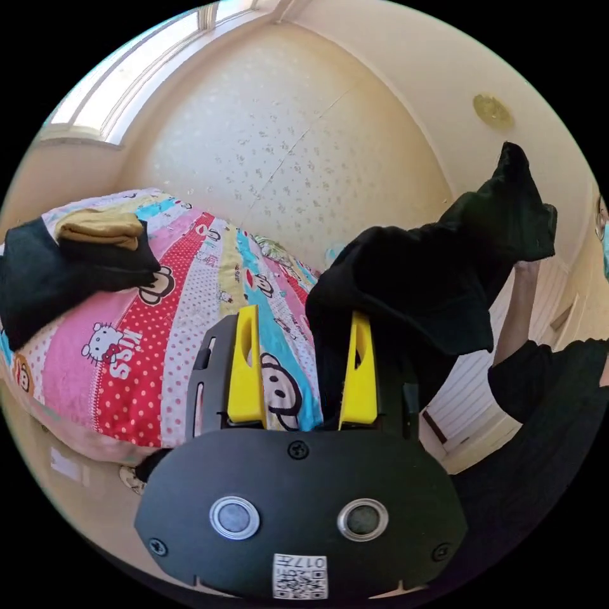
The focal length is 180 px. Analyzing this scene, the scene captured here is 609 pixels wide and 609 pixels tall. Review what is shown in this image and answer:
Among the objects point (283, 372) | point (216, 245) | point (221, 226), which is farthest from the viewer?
point (221, 226)

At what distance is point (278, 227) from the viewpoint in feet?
5.191

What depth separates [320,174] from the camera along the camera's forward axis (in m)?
1.399

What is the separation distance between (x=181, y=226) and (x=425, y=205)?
272.2 cm

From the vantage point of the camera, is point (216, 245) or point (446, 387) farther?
point (446, 387)

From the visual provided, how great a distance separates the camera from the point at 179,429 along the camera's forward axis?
0.648 ft

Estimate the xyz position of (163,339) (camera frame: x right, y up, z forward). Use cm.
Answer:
(-28.8, -5.5, 28.9)

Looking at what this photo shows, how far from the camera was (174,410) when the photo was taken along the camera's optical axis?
0.209 meters

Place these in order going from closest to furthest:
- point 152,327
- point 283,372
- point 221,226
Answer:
point 152,327
point 283,372
point 221,226

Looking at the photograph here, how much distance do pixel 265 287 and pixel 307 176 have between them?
128.6 cm

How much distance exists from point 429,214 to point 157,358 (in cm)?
300.5

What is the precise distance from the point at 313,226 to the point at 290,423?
5.694 feet

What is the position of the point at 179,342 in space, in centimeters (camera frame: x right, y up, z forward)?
(-26.0, -6.3, 30.8)

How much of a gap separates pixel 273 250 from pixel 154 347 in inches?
46.85

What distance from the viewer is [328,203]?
1590mm

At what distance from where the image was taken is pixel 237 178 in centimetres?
122.0

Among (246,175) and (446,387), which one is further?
(446,387)

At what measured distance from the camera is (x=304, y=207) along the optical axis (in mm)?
1551

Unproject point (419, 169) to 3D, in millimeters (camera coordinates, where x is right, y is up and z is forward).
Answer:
(1406, 1777, 1552)

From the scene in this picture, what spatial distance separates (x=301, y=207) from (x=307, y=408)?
66.16 inches

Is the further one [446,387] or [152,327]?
[446,387]

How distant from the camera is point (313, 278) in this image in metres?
1.623

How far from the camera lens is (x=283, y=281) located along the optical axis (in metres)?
1.033
